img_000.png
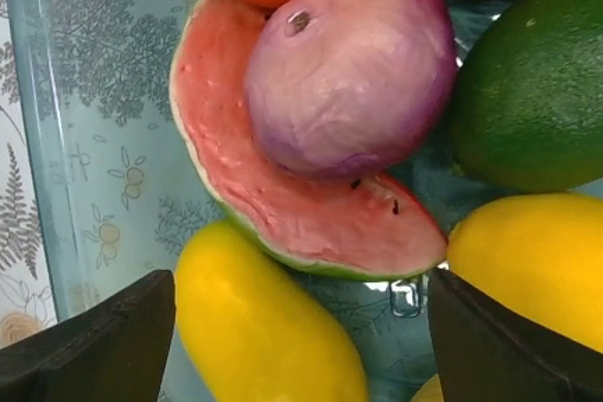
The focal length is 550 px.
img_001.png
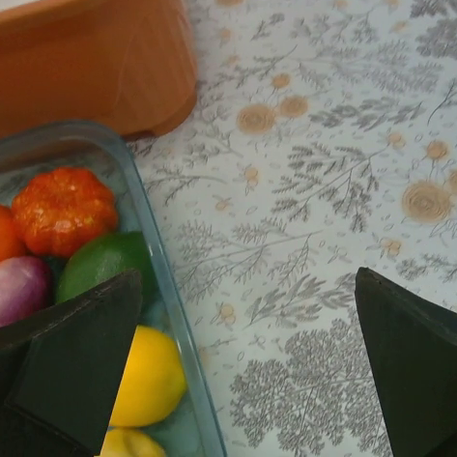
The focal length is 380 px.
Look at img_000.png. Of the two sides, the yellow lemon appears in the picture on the right.
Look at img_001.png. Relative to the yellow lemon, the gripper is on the right.
